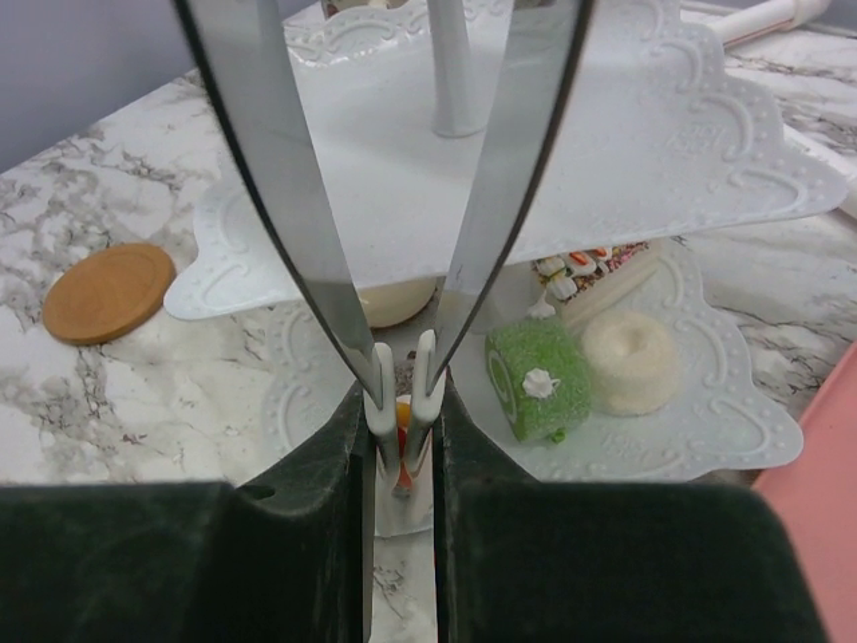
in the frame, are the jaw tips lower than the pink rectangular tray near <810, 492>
No.
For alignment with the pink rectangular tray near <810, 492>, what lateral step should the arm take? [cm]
Right by 17.4 centimeters.
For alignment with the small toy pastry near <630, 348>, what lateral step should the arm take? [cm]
Right by 10.5 centimeters.
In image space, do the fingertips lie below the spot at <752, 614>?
No.
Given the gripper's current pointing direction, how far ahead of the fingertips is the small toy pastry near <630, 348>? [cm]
7.8 centimeters.
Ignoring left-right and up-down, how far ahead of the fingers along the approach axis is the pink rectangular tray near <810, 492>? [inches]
0.4 inches.
